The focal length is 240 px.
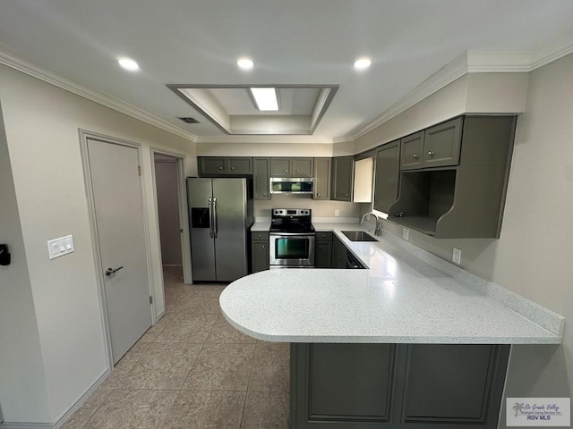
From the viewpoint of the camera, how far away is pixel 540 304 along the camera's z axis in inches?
48.3

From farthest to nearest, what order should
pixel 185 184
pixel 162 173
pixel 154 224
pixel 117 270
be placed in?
pixel 162 173, pixel 185 184, pixel 154 224, pixel 117 270

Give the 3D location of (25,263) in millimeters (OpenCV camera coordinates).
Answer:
(-1560, 292, 1408)

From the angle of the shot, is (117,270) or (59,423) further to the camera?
(117,270)

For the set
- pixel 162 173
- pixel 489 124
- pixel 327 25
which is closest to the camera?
pixel 327 25

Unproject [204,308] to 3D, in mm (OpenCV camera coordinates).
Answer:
(-1081, 1246, 3107)

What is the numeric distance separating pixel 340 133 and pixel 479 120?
2247 millimetres

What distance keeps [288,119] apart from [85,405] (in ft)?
12.3

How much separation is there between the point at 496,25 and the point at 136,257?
309 cm

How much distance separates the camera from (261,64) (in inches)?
57.1

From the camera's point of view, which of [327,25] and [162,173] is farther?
[162,173]

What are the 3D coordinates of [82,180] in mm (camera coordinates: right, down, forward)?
(-1535, -253, 1775)

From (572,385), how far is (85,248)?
304 centimetres

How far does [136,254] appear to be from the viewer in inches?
94.5

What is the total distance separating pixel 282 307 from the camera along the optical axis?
1.38m

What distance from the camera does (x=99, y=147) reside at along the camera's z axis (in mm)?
1931

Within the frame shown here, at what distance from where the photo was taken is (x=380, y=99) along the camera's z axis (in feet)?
6.70

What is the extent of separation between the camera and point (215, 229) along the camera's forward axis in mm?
3607

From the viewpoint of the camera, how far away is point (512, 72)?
1.31 metres

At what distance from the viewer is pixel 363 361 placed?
1.40m

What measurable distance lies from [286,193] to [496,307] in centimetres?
301

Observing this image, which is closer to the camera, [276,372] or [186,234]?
[276,372]

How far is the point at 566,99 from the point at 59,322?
3.20 m
